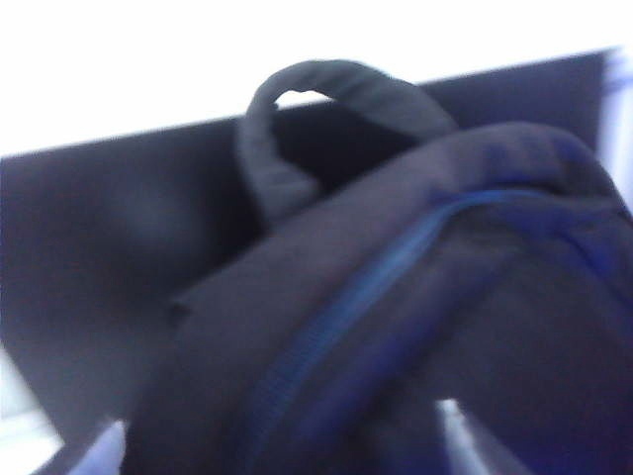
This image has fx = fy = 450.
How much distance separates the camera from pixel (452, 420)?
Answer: 90 mm
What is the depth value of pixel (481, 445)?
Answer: 79 mm
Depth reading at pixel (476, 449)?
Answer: 79 mm
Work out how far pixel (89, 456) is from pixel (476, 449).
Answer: 69 mm
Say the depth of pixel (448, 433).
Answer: 93 mm
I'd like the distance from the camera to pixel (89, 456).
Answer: 81 mm
